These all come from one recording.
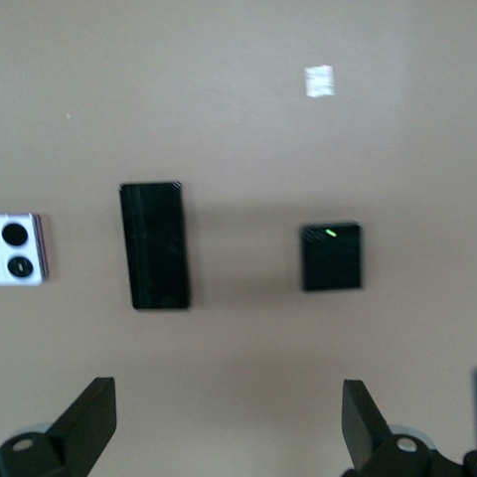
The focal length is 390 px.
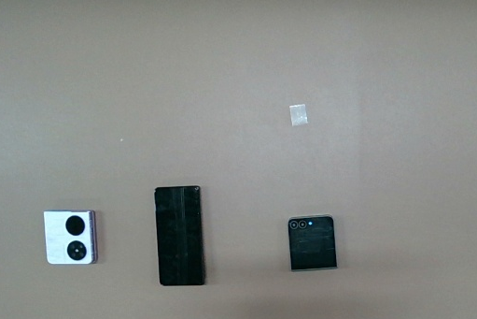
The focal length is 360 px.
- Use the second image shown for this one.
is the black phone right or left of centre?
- Right
